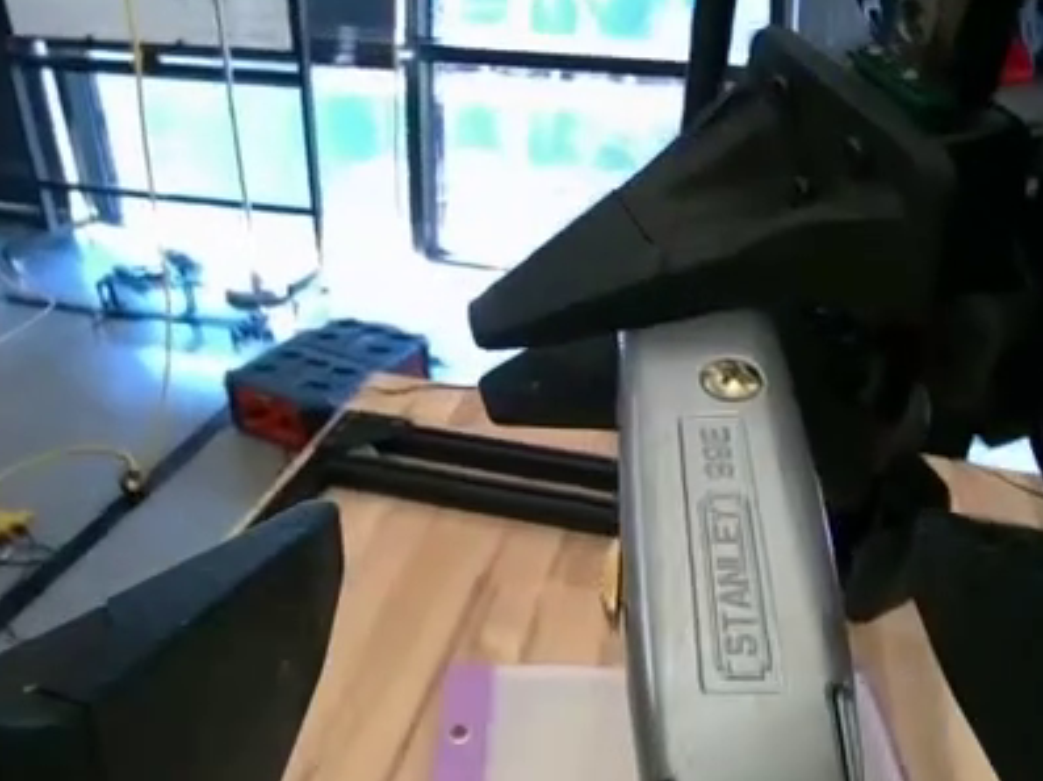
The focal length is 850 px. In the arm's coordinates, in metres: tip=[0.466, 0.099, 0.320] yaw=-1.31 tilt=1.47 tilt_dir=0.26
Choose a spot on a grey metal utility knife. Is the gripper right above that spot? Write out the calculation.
Grey metal utility knife: pixel (742, 579)
Where the gripper would land: (613, 553)
Error right in the picture: about 0.016 m
Error up in the picture: about -0.005 m
Picture right, in the arm's axes = (cos(yaw), sin(yaw)) = (cos(-1.31), sin(-1.31)) = (0.258, -0.966)
Picture up, in the arm's axes = (-sin(yaw), cos(yaw)) = (0.966, 0.258)
Move = error right * picture right + error up * picture up = 0.016 * (0.258, -0.966) + (-0.005) * (0.966, 0.258) = (-0.001, -0.017) m
New position = tip + move = (0.466, 0.099) + (-0.001, -0.017) = (0.465, 0.082) m
Distance to move = sqrt((-0.001)^2 + (-0.017)^2) = 0.017 m
Lined up (within 0.02 m)? 0.017 < 0.02, so yes
